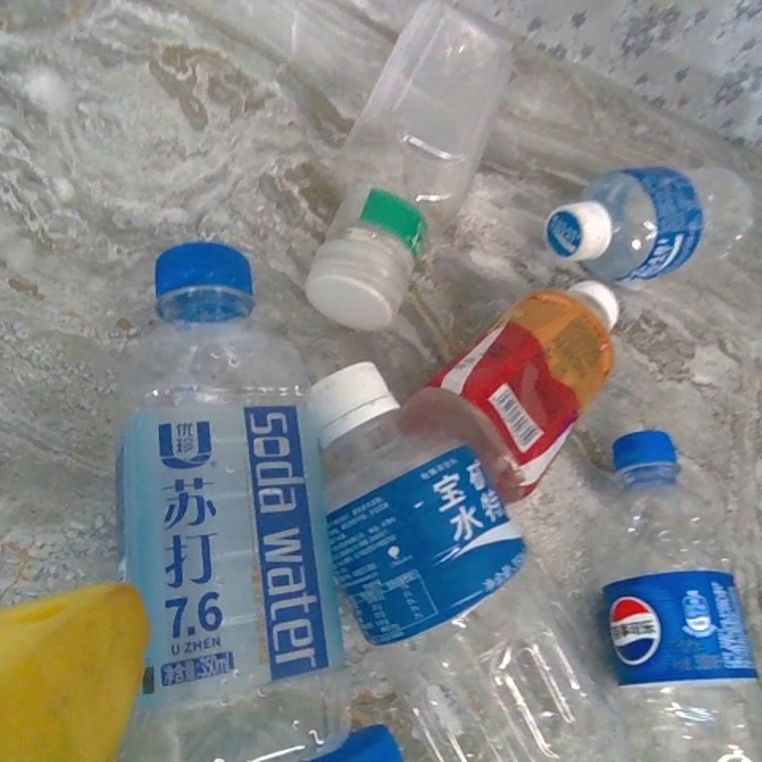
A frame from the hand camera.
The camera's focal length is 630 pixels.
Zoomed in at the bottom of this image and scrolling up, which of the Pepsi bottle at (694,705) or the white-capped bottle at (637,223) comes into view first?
the Pepsi bottle
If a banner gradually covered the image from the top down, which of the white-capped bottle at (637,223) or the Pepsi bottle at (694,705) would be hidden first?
the white-capped bottle
